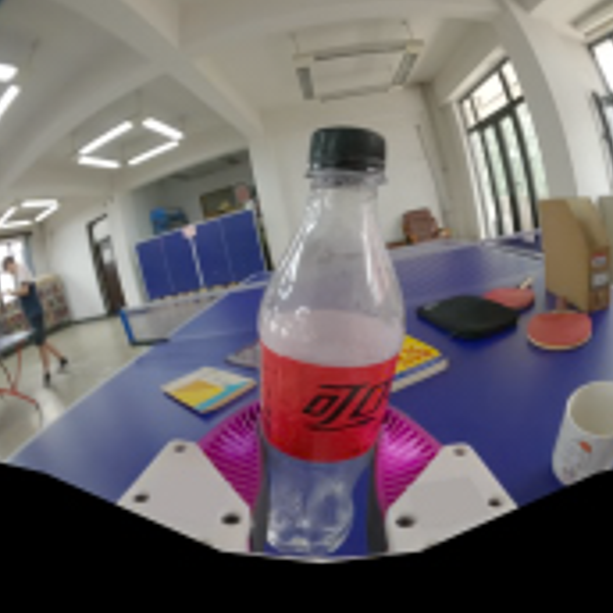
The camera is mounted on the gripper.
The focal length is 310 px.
pixel (465, 80) distance from viewpoint - 352 cm
pixel (108, 347) to the blue worktop at (137, 418) dist - 522 cm
which farther the blue worktop at (137, 418) vs pixel (108, 347) - Pixel (108, 347)
pixel (176, 133) to pixel (212, 204) dist - 395 cm
depth of pixel (212, 204) - 837 cm
nearer of pixel (130, 286) and pixel (400, 115) - Pixel (400, 115)
